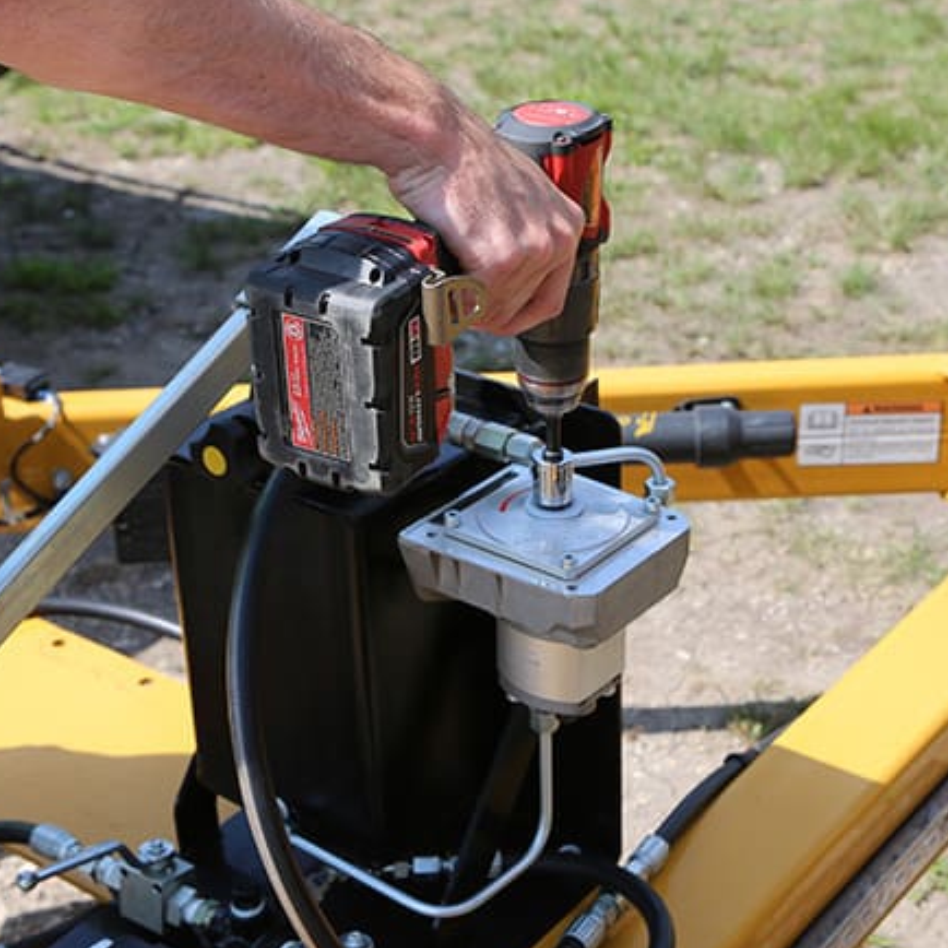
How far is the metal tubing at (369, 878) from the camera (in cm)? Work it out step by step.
Endpoints: (296, 848), (559, 722)
Physical span: about 24.1 cm
Apparent span = sqrt((559 - 296)^2 + (848 - 722)^2) = 292 px
Focal length: about 1820 px
Depth = focal length * physical span / apparent span = 1820 * 24.1 / 292 = 150.2 cm
